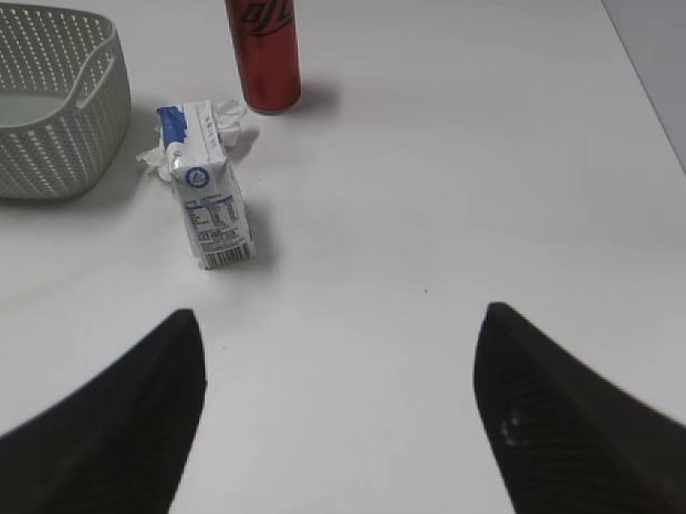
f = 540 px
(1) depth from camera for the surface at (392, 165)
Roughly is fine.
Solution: ~18 inches.
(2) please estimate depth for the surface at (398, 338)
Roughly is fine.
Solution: ~14 inches.
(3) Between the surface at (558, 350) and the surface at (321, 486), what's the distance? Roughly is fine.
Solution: ~10 inches.
